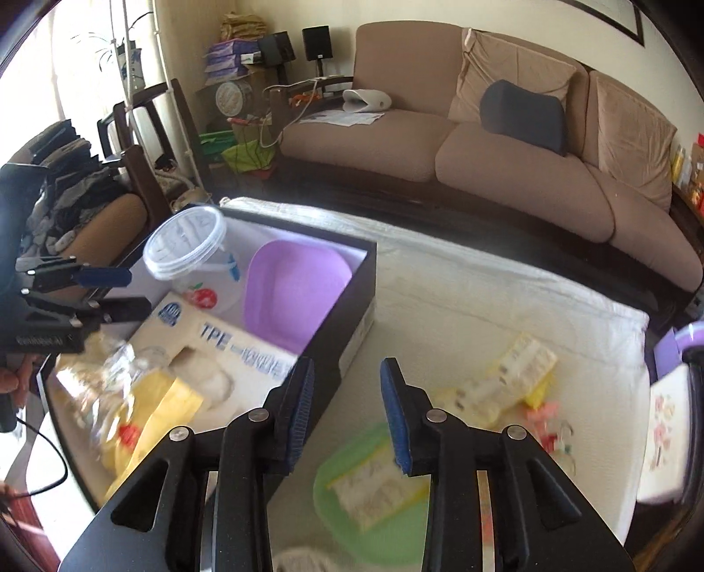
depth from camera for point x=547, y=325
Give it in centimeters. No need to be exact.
Point x=547, y=325 sits about 27 centimeters away.
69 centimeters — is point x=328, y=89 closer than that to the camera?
no
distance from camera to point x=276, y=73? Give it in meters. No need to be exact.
1.23 meters.
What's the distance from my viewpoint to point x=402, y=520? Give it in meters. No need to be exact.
Point x=402, y=520 sits about 0.15 meters away.
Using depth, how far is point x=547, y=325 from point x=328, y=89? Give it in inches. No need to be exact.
Around 52 inches, point to point.
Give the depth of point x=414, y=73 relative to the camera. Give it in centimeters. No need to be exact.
It's about 91 centimeters away.
